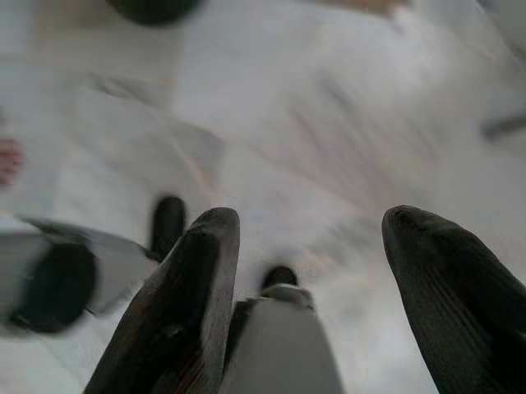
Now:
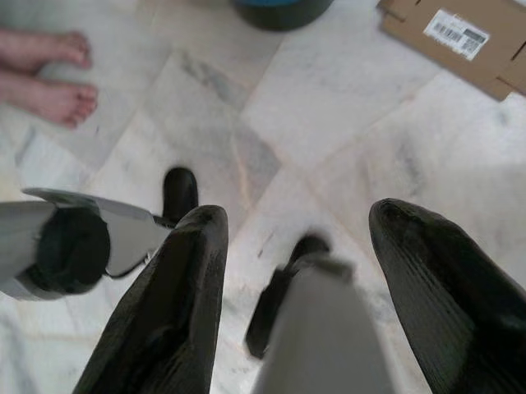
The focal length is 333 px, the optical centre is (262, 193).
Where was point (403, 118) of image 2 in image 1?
[317, 61]
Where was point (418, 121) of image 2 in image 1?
[330, 59]
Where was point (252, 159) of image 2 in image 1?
[197, 148]
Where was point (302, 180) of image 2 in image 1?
[250, 150]
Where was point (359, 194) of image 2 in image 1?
[306, 142]
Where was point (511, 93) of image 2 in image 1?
[394, 6]
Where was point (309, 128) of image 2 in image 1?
[238, 100]
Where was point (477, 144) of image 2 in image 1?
[386, 60]
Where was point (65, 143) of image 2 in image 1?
[3, 206]
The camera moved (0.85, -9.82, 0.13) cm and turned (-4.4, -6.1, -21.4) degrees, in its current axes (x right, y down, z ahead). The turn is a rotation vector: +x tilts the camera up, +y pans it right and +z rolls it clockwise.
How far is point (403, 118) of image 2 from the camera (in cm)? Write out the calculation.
In image 1: (317, 61)
Lens distortion: small
Without the rotation = (317, 61) rotated by (4.4, 6.1, 21.4) degrees = (409, 65)
Disparity in y = 65 - 118 = -53 px
Pixels from centre = 65 - 193 = -128 px
Depth = (focal length * move down - pixels from centre * move ahead) / disparity = (333 * (-9.82) - (-128) * 0.13) / (-53) = (-3270.06 - (-16.64)) / (-53) = -3253.42 / (-53) = 61.4 cm
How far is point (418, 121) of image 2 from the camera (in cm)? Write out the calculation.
In image 1: (330, 59)
Lens distortion: small
Without the rotation = (330, 59) rotated by (4.4, 6.1, 21.4) degrees = (423, 67)
Disparity in y = 67 - 121 = -54 px
Pixels from centre = 67 - 193 = -126 px
Depth = (focal length * move down - pixels from centre * move ahead) / disparity = (333 * (-9.82) - (-126) * 0.13) / (-54) = (-3270.06 - (-16.38)) / (-54) = -3253.68 / (-54) = 60.3 cm
